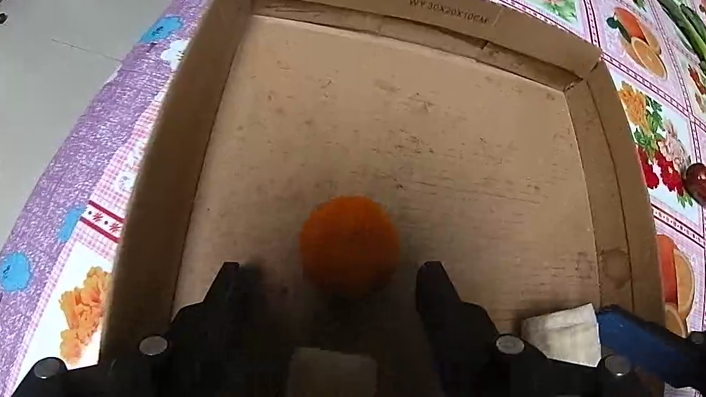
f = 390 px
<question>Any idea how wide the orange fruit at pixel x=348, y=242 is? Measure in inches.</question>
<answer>1.3</answer>
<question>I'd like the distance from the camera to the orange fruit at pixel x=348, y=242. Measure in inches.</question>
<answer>4.5</answer>
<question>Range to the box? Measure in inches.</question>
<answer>6.8</answer>
